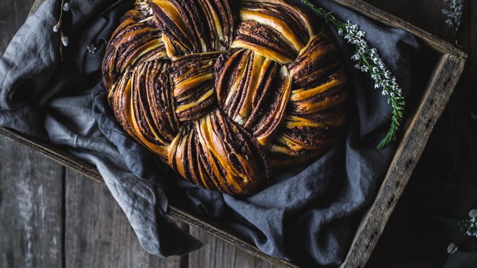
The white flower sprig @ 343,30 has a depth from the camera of 29.9 inches.
